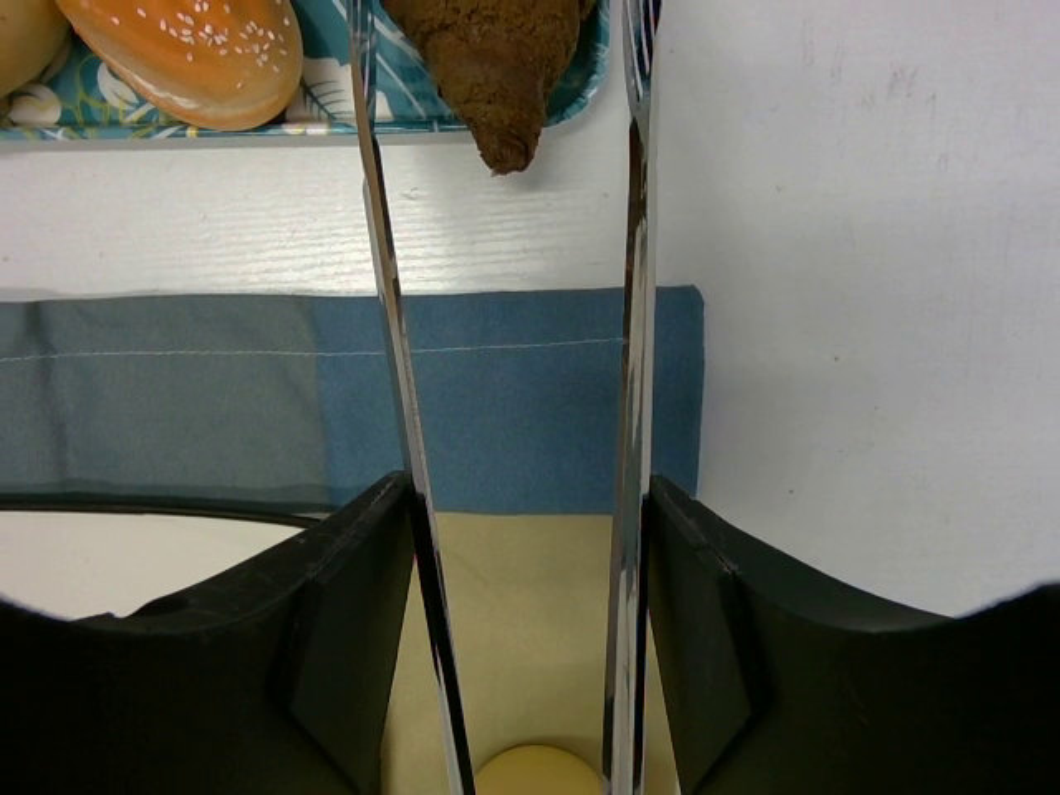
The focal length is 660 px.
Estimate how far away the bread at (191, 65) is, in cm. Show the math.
Physical size: about 5.7 cm
Endpoints: (108, 65), (302, 65)
Size in pixels = 302 - 108 = 194 px
Depth = focal length * physical size / size in pixels = 660 * 5.7 / 194 = 19.4 cm
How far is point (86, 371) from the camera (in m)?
0.240
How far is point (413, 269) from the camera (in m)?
0.232
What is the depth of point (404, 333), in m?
0.234
